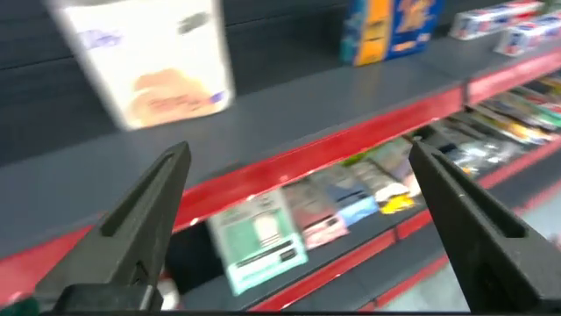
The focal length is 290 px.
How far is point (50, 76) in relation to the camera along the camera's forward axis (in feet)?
1.499

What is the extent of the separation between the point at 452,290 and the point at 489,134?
60.3cm

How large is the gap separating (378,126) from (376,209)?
16.78 inches

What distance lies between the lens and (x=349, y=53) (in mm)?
501

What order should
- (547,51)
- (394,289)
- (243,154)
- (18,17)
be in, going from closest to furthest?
(243,154) → (18,17) → (547,51) → (394,289)

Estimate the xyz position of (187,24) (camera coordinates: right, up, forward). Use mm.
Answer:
(-98, 153, 312)

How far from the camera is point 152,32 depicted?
12.02 inches

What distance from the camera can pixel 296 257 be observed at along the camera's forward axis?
0.659 m

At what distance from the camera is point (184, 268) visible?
688 millimetres

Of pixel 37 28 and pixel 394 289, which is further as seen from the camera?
pixel 394 289

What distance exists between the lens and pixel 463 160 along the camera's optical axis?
787mm

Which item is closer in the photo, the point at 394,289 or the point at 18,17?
the point at 18,17

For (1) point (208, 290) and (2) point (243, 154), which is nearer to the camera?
(2) point (243, 154)

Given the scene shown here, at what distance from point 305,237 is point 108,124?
47.6cm

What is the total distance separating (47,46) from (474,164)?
100.4 cm

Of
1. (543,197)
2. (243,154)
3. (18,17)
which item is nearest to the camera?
(243,154)

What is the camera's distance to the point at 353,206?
0.743m

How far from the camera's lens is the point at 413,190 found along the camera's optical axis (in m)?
0.784

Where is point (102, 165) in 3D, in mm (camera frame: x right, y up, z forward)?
(-205, 0, 338)

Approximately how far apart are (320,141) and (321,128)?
0.019 metres

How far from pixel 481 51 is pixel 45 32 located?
72.3cm

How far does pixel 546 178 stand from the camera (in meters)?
1.299

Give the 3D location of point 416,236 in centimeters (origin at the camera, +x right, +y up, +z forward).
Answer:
(54.0, -27.4, 111.8)
